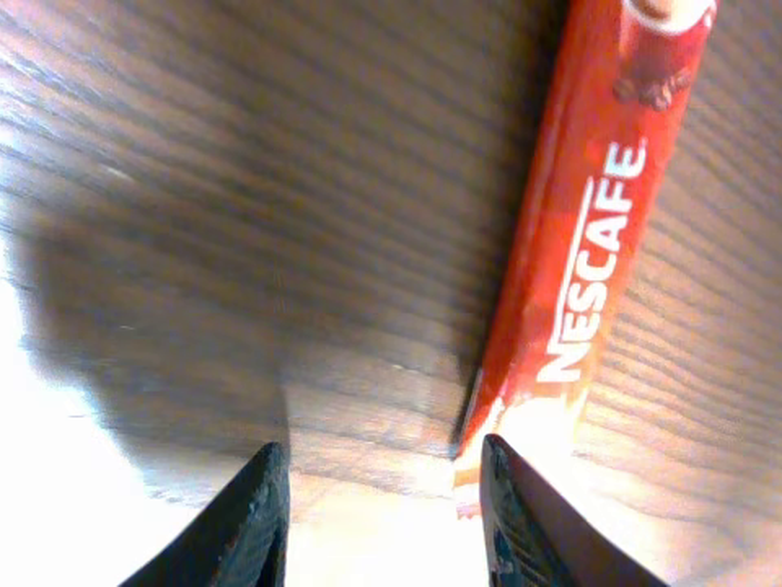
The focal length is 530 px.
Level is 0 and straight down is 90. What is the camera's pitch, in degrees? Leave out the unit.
57
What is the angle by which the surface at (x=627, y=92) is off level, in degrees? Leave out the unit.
12
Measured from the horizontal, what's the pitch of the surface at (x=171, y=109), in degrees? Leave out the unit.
0
